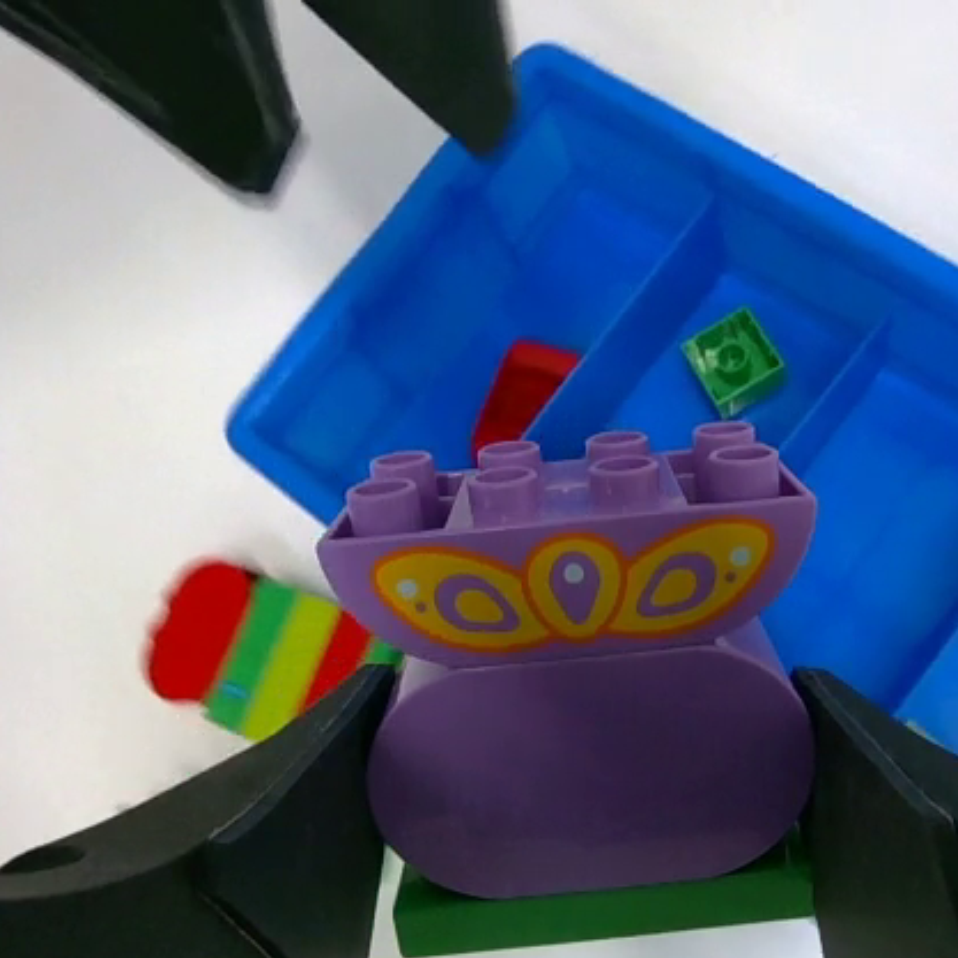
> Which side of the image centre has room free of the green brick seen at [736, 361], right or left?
left
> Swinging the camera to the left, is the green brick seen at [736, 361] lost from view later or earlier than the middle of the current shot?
earlier
